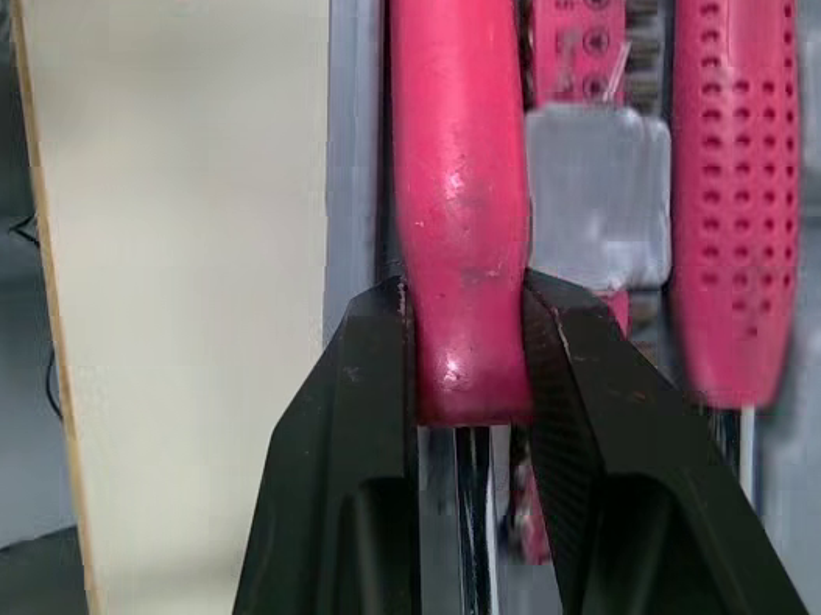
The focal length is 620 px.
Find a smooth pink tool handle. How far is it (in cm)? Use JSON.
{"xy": [451, 179], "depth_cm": 9.2}
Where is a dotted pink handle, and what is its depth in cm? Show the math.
Location: (731, 103)
Opposite edges: (673, 138), (799, 138)
Size in pixels = 799 - 673 = 126 px
Real size ≈ 2.2 cm
Depth = focal length * real size / size in pixels = 620 * 2.2 / 126 = 10.8 cm
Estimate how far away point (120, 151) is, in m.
0.13
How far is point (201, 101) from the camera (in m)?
0.13
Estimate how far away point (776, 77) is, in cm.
10.7
